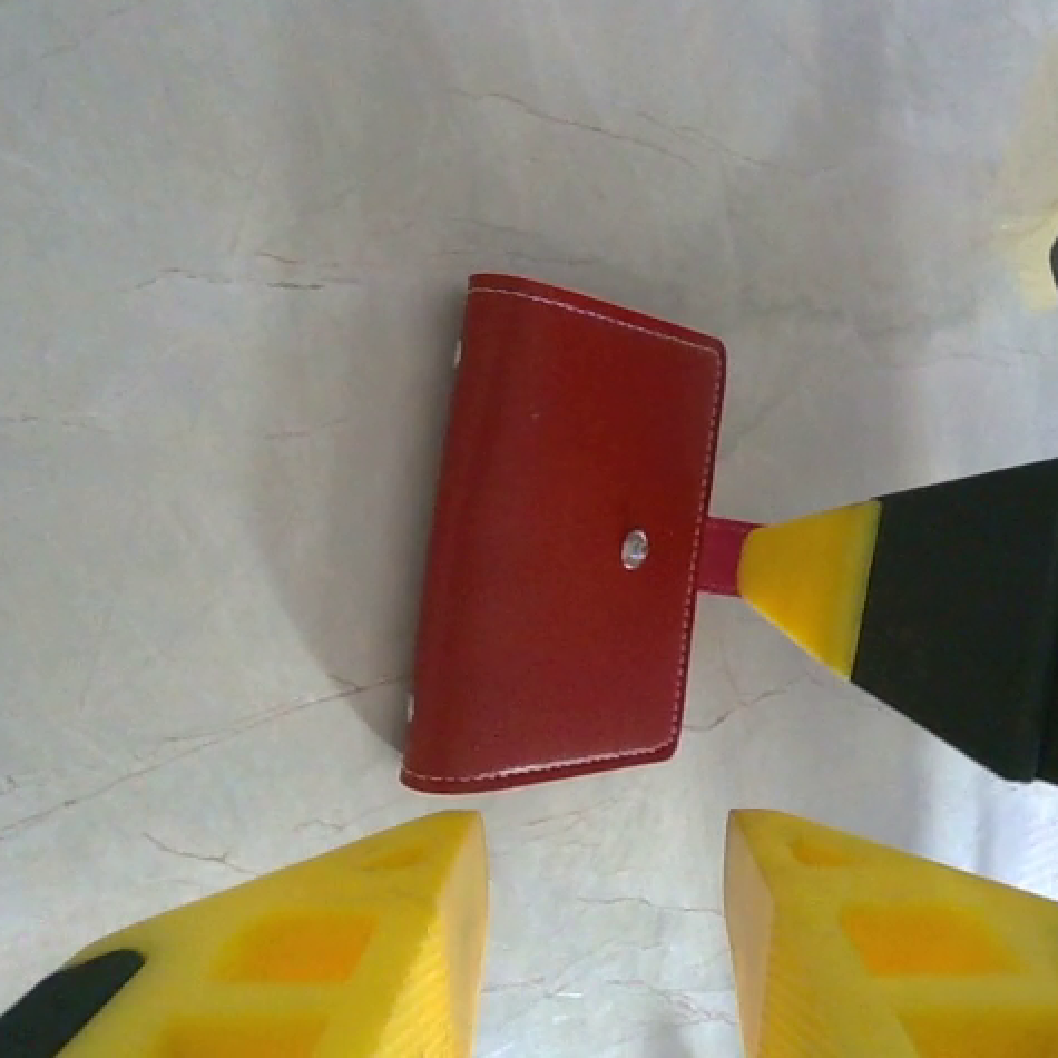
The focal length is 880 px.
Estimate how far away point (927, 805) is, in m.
0.382
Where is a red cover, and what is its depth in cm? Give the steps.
Pixel: (582, 433)
Endpoints: (536, 780), (597, 301)
Apparent size = √((597 − 536)² + (780 − 301)²) = 483 px
Physical size ≈ 10.4 cm
Distance from the camera = focal length × physical size ÷ apparent size = 880 × 10.4 ÷ 483 = 18.9 cm
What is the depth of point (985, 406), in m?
0.371
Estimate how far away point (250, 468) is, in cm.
15.8
